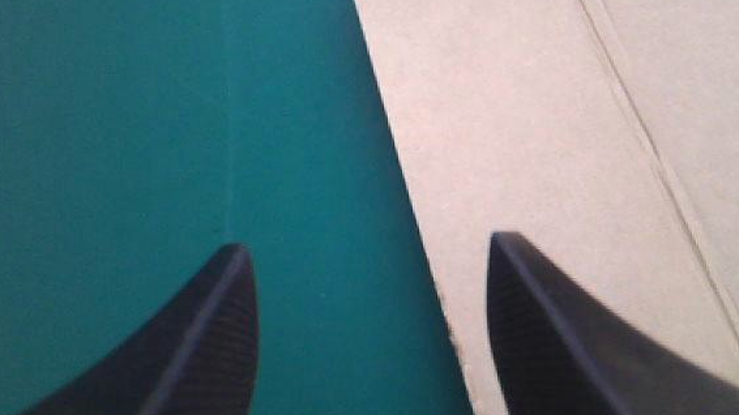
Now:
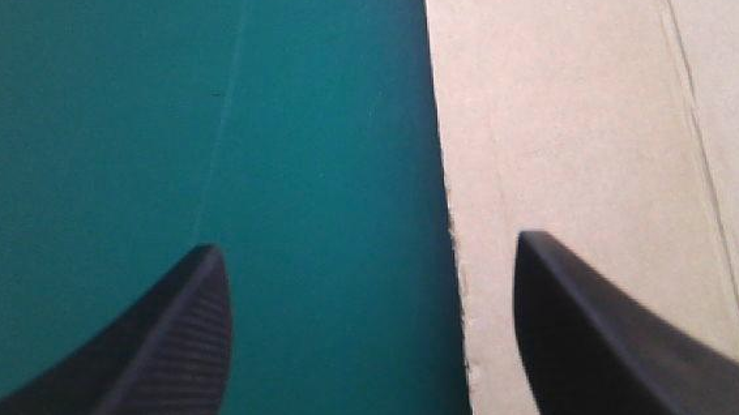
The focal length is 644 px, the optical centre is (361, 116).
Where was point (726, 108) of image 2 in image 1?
[692, 167]
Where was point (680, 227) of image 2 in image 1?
[675, 294]
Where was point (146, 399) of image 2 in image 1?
on the gripper
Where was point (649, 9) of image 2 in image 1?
[598, 84]
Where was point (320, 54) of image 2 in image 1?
[305, 182]
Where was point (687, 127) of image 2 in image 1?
[659, 191]
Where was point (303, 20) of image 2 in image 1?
[285, 152]
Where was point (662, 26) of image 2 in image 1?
[614, 98]
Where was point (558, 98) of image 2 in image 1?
[531, 185]
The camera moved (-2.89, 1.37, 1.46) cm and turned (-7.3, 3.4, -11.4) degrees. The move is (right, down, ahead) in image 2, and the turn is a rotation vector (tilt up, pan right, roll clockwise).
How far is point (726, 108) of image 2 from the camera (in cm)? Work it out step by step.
In image 1: (692, 167)
Lens distortion: small
Without the rotation = (692, 167) rotated by (7.3, -3.4, 11.4) degrees = (635, 144)
Disparity in x = 635 - 726 = -91 px
Pixels from centre = 635 - 361 = 274 px
Depth = (focal length * move right - pixels from centre * move ahead) / disparity = (644 * (-2.89) - 274 * 1.46) / (-91) = (-1861.16 - 400.04) / (-91) = -2261.2 / (-91) = 24.8 cm
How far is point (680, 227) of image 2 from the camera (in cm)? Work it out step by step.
In image 1: (675, 294)
Lens distortion: small
Without the rotation = (675, 294) rotated by (7.3, -3.4, 11.4) degrees = (590, 257)
Disparity in x = 590 - 680 = -90 px
Pixels from centre = 590 - 361 = 229 px
Depth = (focal length * move right - pixels from centre * move ahead) / disparity = (644 * (-2.89) - 229 * 1.46) / (-90) = (-1861.16 - 334.34) / (-90) = -2195.5 / (-90) = 24.4 cm
